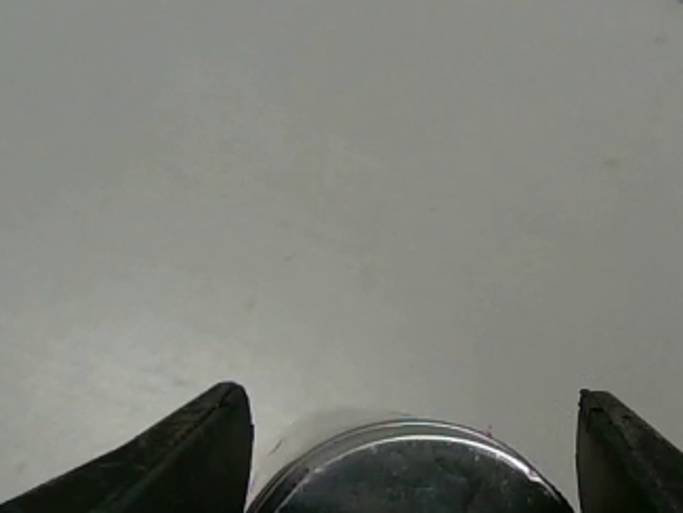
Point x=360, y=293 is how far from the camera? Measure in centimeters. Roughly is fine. 44 cm
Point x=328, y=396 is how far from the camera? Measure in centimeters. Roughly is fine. 41 cm
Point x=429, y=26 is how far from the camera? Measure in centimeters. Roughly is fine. 51 cm
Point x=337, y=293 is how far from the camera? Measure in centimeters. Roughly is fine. 43 cm
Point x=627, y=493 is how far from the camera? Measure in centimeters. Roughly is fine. 10 cm
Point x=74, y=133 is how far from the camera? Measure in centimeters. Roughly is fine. 42 cm
